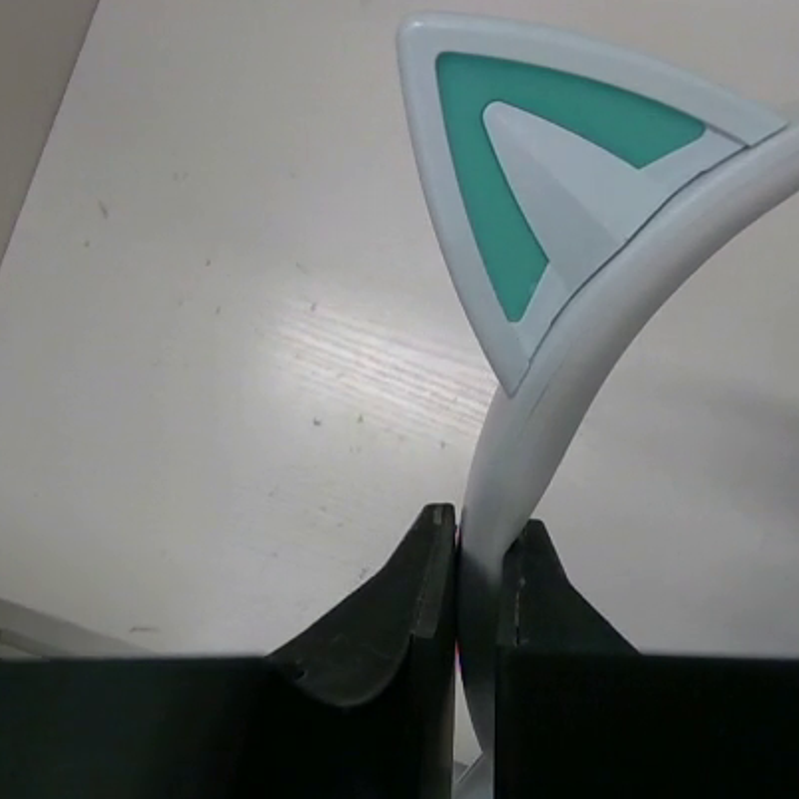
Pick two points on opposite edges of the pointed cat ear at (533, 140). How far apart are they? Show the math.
Physical size: about 4.1 cm
Edge pixels: (414, 19), (629, 239)
Apparent size = sqrt((629 - 414)^2 + (239 - 19)^2) = 308 px
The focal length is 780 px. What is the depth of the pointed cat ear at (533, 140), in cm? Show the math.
Distance = focal length * physical size / apparent size = 780 * 4.1 / 308 = 10.4 cm
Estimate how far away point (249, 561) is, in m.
0.46
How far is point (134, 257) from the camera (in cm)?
46.3
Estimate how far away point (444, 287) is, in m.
0.46
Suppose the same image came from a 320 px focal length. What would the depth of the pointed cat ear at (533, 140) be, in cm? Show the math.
Distance = focal length * physical size / apparent size = 320 * 4.1 / 308 = 4.3 cm
